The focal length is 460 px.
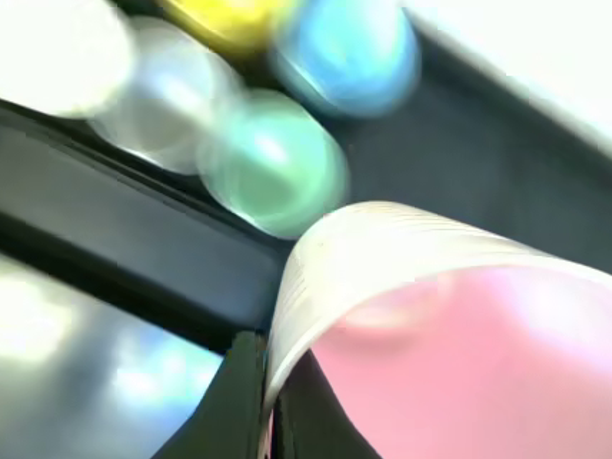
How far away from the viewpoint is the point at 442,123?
415 millimetres

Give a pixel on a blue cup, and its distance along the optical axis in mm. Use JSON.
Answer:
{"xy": [348, 55], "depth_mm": 314}

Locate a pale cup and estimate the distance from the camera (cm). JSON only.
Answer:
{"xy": [166, 97], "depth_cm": 31.6}

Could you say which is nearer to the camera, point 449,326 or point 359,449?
point 359,449

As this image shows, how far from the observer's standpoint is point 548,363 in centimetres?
12.4

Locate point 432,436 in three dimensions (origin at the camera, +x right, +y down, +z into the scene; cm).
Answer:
(3.4, 5.7, 13.3)

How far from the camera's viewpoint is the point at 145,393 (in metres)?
0.36

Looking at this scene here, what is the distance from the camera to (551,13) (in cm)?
31.5

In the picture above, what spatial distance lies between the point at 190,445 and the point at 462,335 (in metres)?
0.10

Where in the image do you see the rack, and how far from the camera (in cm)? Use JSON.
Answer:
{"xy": [90, 226], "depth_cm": 33.7}

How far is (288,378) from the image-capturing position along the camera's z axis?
0.08 meters

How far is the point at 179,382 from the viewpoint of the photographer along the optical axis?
365 millimetres

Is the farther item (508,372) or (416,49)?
(416,49)

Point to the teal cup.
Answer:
[273,162]

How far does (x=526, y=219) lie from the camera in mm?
450

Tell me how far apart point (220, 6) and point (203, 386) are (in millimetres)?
287

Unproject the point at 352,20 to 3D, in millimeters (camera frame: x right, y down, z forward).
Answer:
(30, -138, 309)

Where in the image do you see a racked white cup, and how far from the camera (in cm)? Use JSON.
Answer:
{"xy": [55, 40], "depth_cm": 30.0}

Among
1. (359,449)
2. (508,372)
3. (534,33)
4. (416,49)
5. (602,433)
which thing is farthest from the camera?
(416,49)

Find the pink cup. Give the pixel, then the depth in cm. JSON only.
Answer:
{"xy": [484, 355], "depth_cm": 13.9}

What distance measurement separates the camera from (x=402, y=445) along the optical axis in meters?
0.13

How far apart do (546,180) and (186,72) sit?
33.8cm
